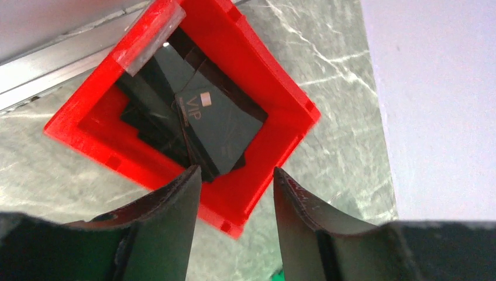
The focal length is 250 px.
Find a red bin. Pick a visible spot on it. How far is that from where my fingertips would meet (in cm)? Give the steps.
Where the fingertips would meet: pixel (236, 171), depth ≈ 14.9 cm
Red bin: pixel (275, 88), depth ≈ 19.5 cm
Forward = object depth − fingertip depth = 19.5 − 14.9 = 4.6 cm
Right of the fingertips ≈ 2.8 cm
Down from the fingertips ≈ -5.9 cm
Total distance = √(forward² + right² + down²) = √(4.6² + 2.8² + (-5.9)²) = 8.0 cm
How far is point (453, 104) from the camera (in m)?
0.29
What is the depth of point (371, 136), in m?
0.39
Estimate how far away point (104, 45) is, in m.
0.19
